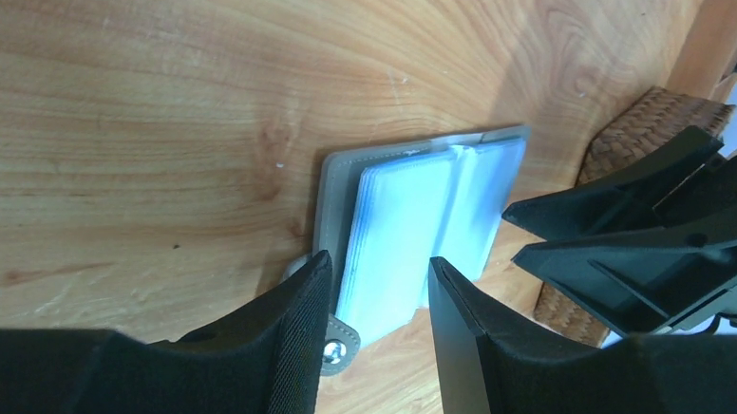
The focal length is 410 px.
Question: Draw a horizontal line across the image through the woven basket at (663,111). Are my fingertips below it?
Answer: yes

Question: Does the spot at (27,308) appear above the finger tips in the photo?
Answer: no

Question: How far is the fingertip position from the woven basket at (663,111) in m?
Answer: 0.397

